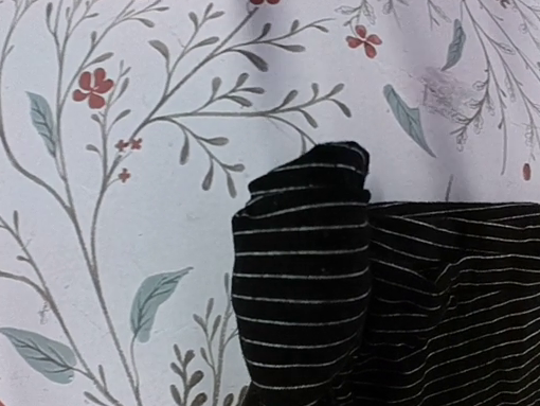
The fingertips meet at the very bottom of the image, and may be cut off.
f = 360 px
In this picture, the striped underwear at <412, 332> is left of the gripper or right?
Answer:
right
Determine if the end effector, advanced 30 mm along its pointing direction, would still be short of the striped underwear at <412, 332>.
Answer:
no
